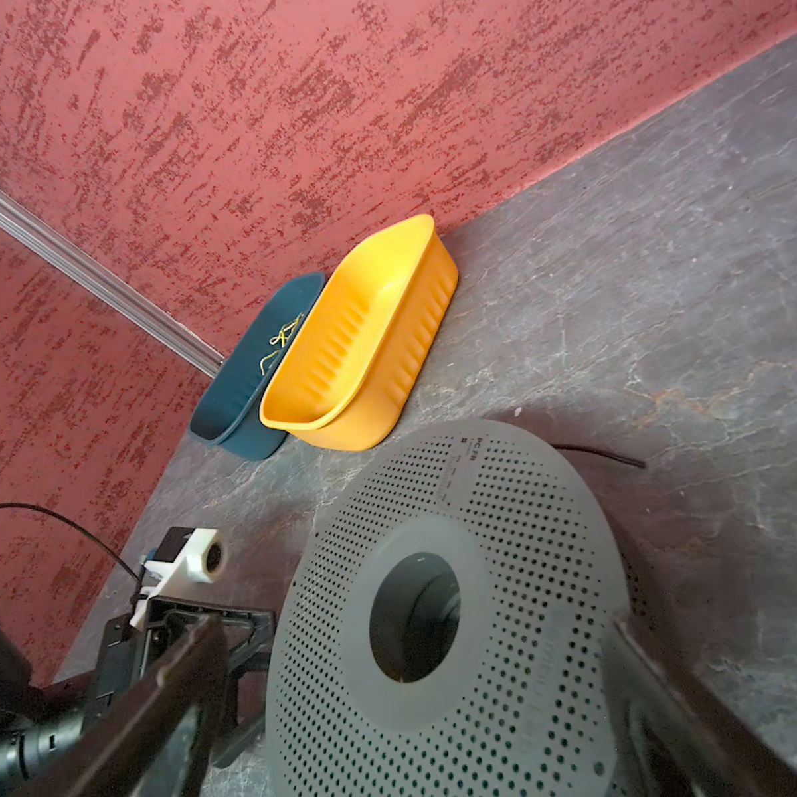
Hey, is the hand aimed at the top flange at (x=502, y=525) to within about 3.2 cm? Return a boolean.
false

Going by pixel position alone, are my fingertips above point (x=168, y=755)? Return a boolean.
true

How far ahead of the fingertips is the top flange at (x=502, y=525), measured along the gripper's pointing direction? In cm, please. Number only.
8.9

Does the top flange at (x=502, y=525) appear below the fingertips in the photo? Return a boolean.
false

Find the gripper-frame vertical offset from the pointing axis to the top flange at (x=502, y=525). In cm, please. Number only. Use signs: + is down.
5.3

